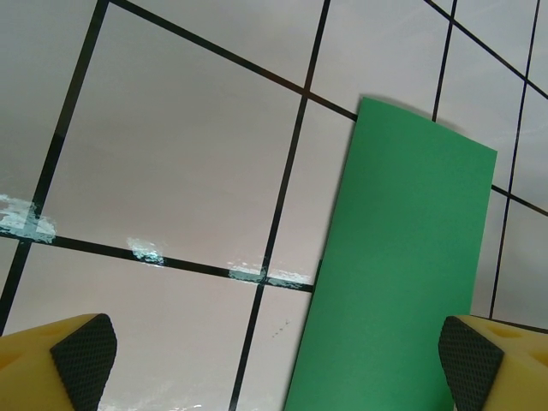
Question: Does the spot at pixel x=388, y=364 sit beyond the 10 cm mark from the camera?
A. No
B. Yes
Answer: B

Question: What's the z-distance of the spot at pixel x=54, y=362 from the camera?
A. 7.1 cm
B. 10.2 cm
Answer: A

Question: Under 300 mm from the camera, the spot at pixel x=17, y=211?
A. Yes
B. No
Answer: A

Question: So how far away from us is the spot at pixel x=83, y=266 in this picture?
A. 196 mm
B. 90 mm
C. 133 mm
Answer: C

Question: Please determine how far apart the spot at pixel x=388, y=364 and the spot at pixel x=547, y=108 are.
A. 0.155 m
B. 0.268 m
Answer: B

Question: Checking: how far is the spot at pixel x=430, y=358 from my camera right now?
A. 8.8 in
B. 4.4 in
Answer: A

